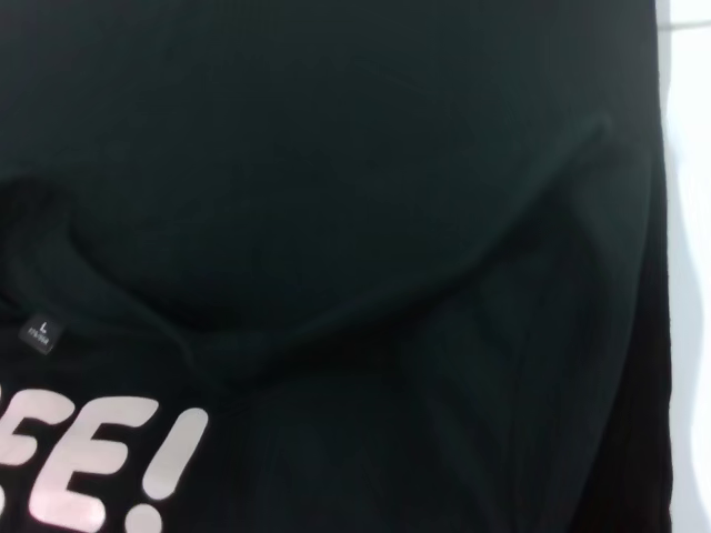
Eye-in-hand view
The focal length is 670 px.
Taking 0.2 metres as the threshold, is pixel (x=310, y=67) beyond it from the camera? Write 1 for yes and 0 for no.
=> 1
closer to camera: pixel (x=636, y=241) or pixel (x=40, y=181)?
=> pixel (x=636, y=241)
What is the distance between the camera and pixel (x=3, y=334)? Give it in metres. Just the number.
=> 0.33
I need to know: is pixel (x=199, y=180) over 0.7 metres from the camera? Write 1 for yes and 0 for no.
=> 0
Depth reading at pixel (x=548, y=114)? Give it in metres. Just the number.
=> 0.30
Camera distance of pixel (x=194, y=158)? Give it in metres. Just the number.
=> 0.35
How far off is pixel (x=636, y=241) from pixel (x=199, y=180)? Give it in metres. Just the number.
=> 0.21
